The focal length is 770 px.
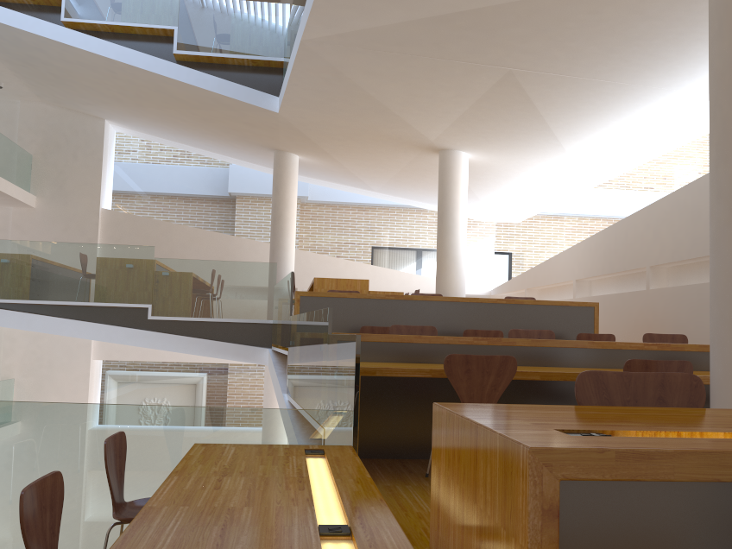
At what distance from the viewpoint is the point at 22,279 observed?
32.5 feet

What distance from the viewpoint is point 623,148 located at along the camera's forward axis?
9.59 meters

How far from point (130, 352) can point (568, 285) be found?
26.4ft

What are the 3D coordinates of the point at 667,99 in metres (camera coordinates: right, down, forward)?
(3.06, -1.78, 7.74)

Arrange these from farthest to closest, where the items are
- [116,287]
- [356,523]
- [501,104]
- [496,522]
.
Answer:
[116,287], [501,104], [356,523], [496,522]

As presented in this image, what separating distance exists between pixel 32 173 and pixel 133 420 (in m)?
11.9

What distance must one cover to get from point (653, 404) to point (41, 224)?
13.8 m

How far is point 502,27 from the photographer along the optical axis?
255 inches

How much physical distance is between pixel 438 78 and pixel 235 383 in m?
8.59

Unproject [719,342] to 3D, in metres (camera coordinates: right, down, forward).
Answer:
(1.74, 0.33, 3.75)

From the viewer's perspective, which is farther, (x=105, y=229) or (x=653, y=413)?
(x=105, y=229)

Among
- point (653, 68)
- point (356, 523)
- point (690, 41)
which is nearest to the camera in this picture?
point (356, 523)

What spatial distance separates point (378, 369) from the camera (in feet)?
13.6

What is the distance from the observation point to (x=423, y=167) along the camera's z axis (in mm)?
12285

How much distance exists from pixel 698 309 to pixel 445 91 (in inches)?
136

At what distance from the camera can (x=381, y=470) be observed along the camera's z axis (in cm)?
442

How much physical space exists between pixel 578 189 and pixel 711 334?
7501 mm

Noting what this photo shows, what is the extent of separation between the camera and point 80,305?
32.6 feet

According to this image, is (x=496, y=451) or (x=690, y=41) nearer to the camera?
(x=496, y=451)

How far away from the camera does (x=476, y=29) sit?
21.6ft

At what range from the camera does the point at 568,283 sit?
37.5ft

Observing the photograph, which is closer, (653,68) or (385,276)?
(653,68)

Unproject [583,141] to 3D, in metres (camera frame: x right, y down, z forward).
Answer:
(2.71, -1.66, 9.54)
